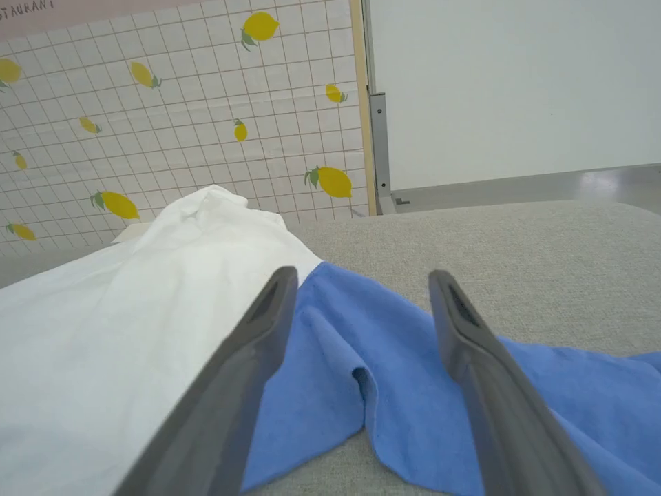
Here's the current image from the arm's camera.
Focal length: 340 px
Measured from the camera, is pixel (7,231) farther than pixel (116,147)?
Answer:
Yep.
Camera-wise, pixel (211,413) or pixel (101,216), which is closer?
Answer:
Pixel (211,413).
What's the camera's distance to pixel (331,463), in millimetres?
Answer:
166 millimeters.
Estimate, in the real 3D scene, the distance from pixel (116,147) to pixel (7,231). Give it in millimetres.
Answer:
497 millimeters.
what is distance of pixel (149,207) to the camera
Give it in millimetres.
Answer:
954 millimeters.
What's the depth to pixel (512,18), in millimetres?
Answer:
806 millimeters.
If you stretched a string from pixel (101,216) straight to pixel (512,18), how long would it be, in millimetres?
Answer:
1209 millimeters.
